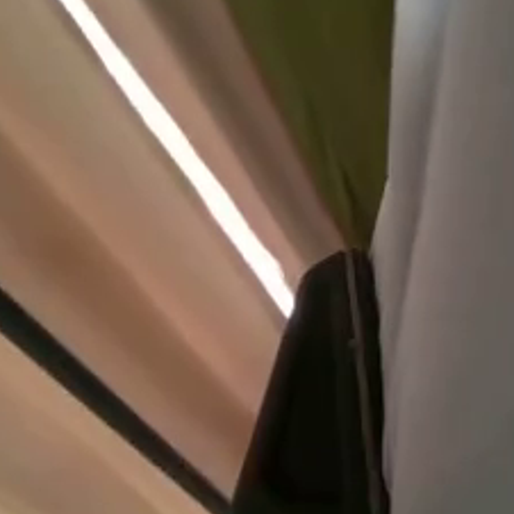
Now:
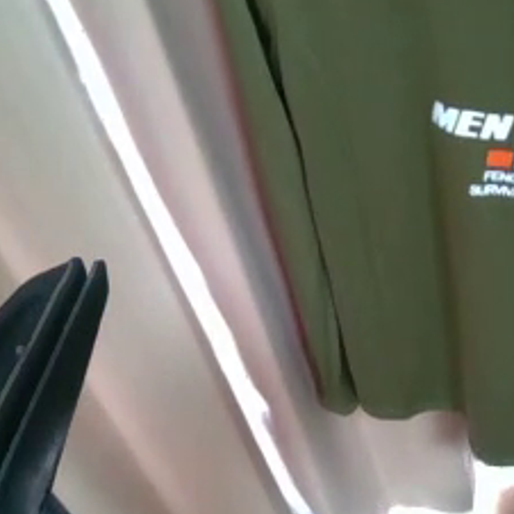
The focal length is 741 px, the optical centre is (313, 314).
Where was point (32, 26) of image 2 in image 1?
out of view
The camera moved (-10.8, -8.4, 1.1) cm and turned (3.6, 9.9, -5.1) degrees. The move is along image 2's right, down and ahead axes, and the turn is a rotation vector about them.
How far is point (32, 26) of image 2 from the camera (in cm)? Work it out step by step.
Match in image 1: out of view, so can't triangulate
Depth by eye ≈ 42.7 cm
